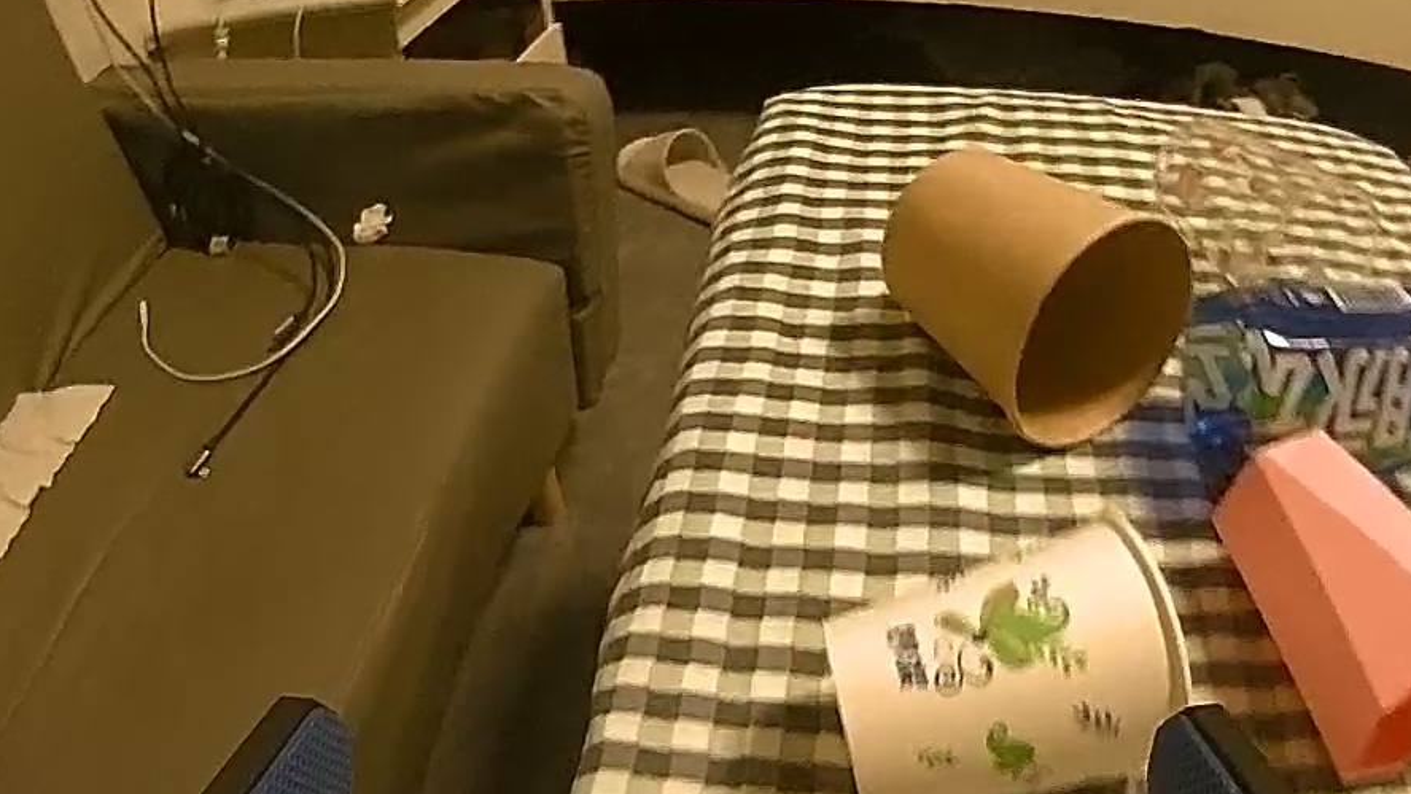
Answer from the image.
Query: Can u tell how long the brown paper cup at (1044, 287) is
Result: 116mm
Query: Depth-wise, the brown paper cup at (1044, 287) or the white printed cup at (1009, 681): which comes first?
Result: the white printed cup
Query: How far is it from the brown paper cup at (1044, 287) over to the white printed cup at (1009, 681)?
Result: 133mm
